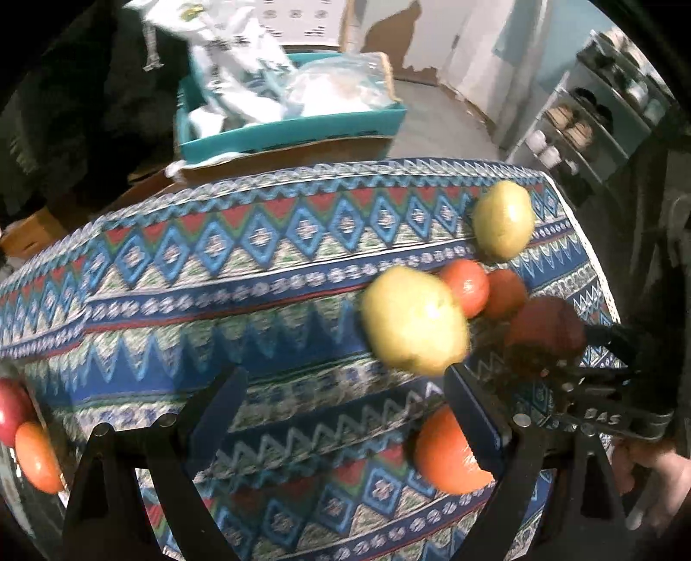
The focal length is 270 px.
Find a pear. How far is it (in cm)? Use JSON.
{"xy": [416, 326], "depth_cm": 14.4}
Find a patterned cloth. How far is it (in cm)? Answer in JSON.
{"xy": [253, 271], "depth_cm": 18.7}
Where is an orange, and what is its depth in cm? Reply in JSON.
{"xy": [445, 460], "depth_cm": 12.2}
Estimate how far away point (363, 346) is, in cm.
18.8
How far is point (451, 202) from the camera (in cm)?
25.0
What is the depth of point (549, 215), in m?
0.29
